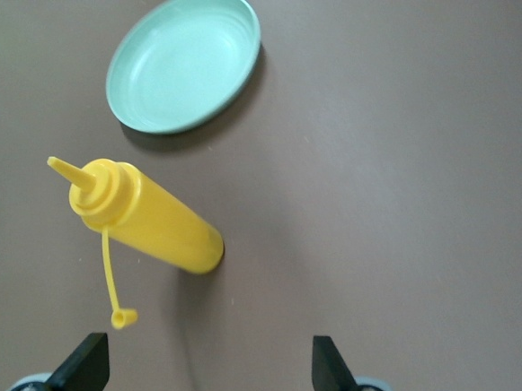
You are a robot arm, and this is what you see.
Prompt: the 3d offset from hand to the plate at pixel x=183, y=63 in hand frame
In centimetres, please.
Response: Left 5.0 cm, then up 21.4 cm, then forward 28.2 cm.

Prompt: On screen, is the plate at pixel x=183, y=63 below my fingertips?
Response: No.

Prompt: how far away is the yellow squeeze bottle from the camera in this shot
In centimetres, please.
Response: 19.8 cm.

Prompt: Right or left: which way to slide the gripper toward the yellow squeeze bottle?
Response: Left.

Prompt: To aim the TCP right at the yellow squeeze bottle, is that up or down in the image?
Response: Up.

